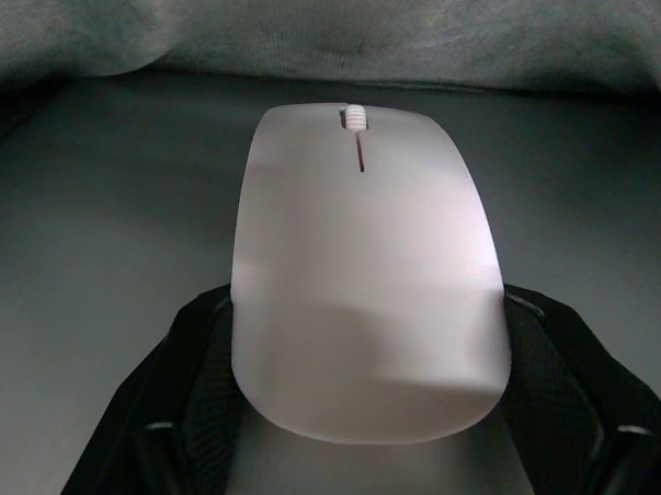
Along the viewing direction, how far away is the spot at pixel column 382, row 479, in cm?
8.3 centimeters

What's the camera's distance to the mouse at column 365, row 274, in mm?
85 millimeters

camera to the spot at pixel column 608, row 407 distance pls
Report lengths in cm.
6.0 centimeters

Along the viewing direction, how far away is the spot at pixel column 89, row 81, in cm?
17.9 centimeters

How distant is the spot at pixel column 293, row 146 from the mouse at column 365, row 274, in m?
0.045 meters

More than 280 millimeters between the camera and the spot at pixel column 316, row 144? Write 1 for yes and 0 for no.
0

